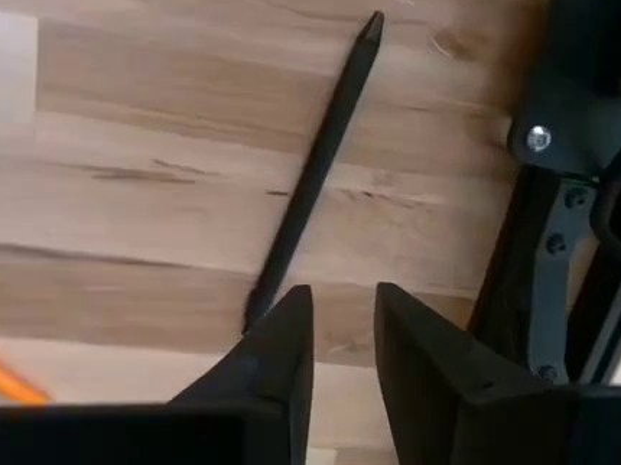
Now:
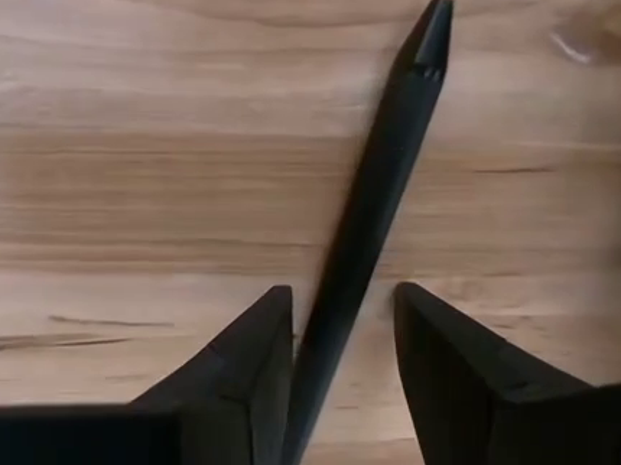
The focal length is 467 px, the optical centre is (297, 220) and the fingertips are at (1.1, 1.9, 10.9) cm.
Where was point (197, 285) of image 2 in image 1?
[238, 151]
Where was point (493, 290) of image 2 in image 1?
[403, 182]
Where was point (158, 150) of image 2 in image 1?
[235, 69]
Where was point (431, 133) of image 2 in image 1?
[369, 81]
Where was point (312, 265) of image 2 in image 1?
[302, 149]
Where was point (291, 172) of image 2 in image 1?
[298, 91]
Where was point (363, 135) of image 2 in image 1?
[336, 77]
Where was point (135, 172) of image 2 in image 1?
[221, 80]
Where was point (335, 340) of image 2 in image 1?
[311, 195]
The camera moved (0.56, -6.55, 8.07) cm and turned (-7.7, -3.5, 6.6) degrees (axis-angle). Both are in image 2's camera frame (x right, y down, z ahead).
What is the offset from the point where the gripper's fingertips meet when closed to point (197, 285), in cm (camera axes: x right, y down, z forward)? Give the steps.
Match in image 1: (238, 151)
Lens distortion: small
Without the rotation = (238, 151) rotated by (7.7, 3.5, -6.6) degrees = (254, 92)
Disparity in y = 92 - 285 = -193 px
Pixels from centre = 92 - 220 = -128 px
Depth = (focal length × move down - pixels from centre × move ahead) / disparity = (467 × (-6.55) - (-128) × 8.07) / (-193) = (-3058.85 - (-1032.96)) / (-193) = -2025.89 / (-193) = 10.5 cm
Right of the camera = (x - centre x) × depth / focal length = (197 - 297) × 10.5 / 467 = -2.2 cm
Down from the camera = (y - centre y) × depth / focal length = (285 - 220) × 10.5 / 467 = 1.5 cm
Offset = (right, down, depth) - fingertips = (-2.2, 1.5, 10.5) - (1.1, 1.9, 10.9) = (-3.3, -0.4, -0.4) cm
Between the fingers? maybe
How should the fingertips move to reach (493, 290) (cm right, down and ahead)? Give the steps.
Match in image 1: (403, 182)
Lens distortion: small
Without the rotation = (403, 182) rotated by (7.7, 3.5, -6.6) degrees = (427, 103)
Disparity in y = 103 - 290 = -187 px
Pixels from centre = 103 - 220 = -117 px
Depth = (focal length × move down - pixels from centre × move ahead) / disparity = (467 × (-6.55) - (-117) × 8.07) / (-187) = (-3058.85 - (-944.19)) / (-187) = -2114.66 / (-187) = 11.3 cm
Right of the camera = (x - centre x) × depth / focal length = (493 - 297) × 11.3 / 467 = 4.7 cm
Down from the camera = (y - centre y) × depth / focal length = (290 - 220) × 11.3 / 467 = 1.7 cm
Offset = (right, down, depth) - fingertips = (4.7, 1.7, 11.3) - (1.1, 1.9, 10.9) = (3.6, -0.2, 0.4) cm
Between the fingers? maybe
